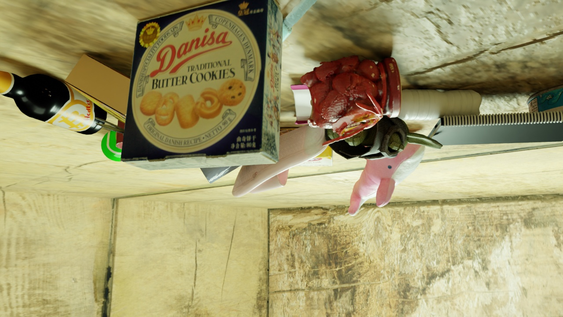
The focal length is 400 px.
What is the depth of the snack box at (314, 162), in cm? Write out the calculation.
Edge pixels: (280, 135), (332, 164)
Real size: about 12.5 cm
Size in pixels = sqrt((332 - 280)^2 + (164 - 135)^2) = 60 px
Distance from the camera = focal length * real size / size in pixels = 400 * 12.5 / 60 = 83.3 cm
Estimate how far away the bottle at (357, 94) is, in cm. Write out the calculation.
Edge pixels: (301, 81), (400, 82)
Real size: about 11.7 cm
Size in pixels = sqrt((400 - 301)^2 + (82 - 81)^2) = 99 px
Distance from the camera = focal length * real size / size in pixels = 400 * 11.7 / 99 = 47.3 cm
